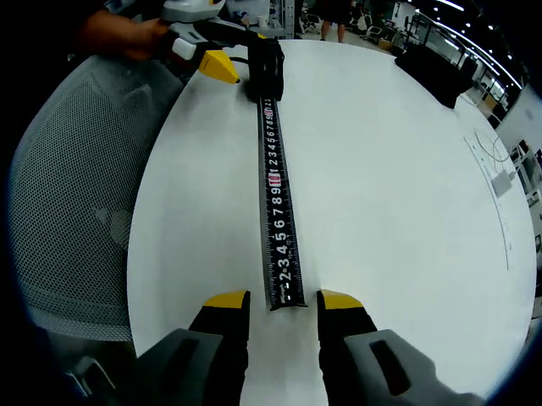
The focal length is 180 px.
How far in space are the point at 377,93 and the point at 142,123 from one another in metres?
0.40

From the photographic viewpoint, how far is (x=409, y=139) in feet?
0.62

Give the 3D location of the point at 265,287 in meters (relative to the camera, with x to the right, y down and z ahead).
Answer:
(-0.009, 0.061, 0.129)

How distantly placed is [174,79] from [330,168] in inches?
13.98

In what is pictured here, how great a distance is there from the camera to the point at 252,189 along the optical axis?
0.16m

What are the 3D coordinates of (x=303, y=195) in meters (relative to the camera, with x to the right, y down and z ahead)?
(0.023, -0.011, 0.158)

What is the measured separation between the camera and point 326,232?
0.473 feet

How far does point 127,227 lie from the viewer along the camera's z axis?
0.16 metres

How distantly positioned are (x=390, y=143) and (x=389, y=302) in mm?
182

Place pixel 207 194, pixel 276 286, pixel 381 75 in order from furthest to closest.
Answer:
pixel 381 75, pixel 207 194, pixel 276 286

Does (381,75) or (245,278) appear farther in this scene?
(381,75)

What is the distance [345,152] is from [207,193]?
0.15 metres

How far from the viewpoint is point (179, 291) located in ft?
0.42

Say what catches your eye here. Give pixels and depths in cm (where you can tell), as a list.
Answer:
- grey mesh chair (76, 211)
- blade (279, 194): 14.6 cm

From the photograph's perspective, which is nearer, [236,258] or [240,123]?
[236,258]

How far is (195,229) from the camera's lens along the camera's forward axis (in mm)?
149

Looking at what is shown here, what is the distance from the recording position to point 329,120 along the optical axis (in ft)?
0.65

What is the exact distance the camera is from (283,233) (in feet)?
0.43
